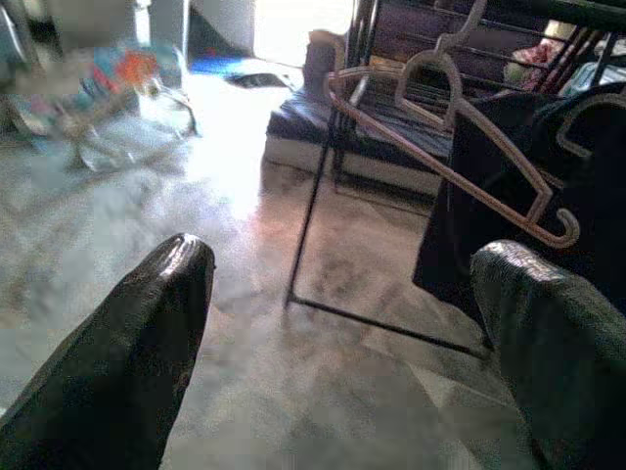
Which one's further back, the spot at pixel column 32, row 239 or the spot at pixel column 384, row 130?
=> spot at pixel column 32, row 239
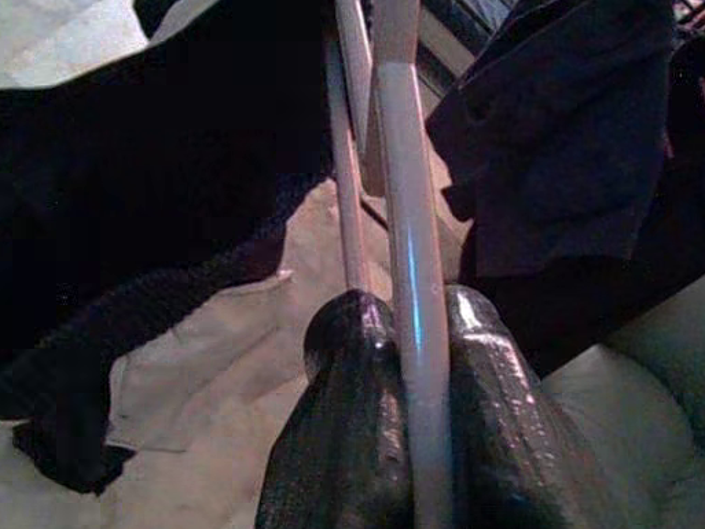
Which one's further back, the pale bar seen at column 407, row 248 or the spot at pixel column 580, row 401?
=> spot at pixel column 580, row 401
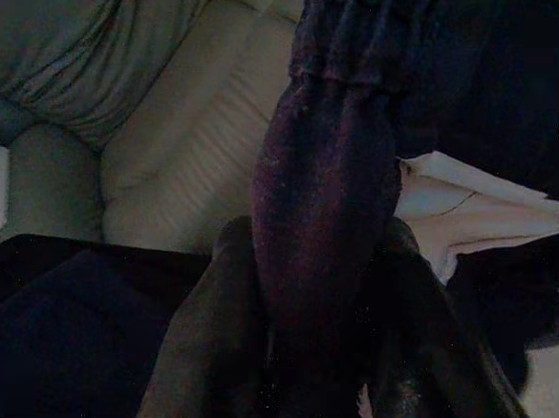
Which one's further back, the dark garment seen at column 323, row 177 or the spot at pixel column 108, row 89?
=> spot at pixel column 108, row 89
